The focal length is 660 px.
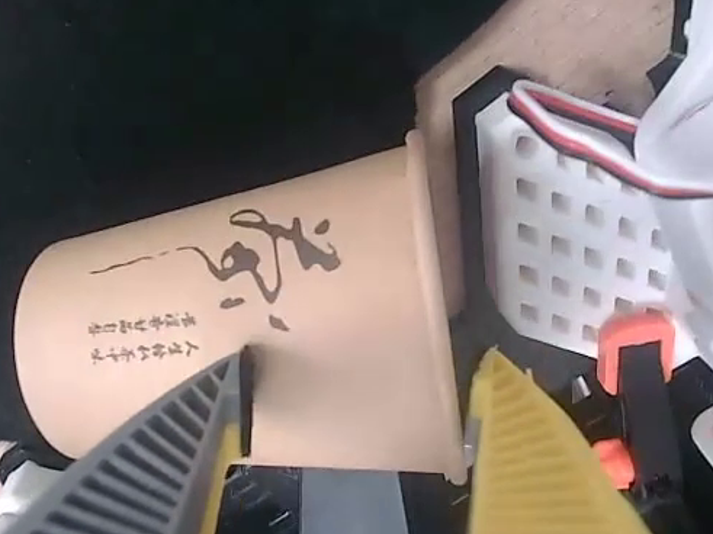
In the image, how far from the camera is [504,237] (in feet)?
0.56

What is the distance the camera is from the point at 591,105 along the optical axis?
0.16 meters

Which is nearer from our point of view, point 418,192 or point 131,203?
point 418,192

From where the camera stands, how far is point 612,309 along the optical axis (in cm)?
18.1

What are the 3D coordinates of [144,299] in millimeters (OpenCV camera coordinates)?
(-49, 7, 149)

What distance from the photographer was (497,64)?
161 millimetres

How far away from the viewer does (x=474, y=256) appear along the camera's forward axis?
0.18 meters

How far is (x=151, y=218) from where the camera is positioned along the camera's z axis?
162mm

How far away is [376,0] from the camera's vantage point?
6.09 inches

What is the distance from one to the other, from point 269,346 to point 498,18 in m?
0.09

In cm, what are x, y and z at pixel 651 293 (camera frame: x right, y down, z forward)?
(7.8, 0.7, 18.0)

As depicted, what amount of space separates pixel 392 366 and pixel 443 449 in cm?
1.9

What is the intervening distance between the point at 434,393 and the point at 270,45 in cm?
9.0

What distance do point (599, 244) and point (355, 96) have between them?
7.3 cm

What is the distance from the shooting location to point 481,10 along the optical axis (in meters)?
0.16

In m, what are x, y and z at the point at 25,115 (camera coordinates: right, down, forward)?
(-0.083, -0.038, 0.162)

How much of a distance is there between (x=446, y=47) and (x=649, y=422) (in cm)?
10.8

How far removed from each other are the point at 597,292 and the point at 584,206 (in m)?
0.03

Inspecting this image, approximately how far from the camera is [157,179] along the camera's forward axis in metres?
0.17
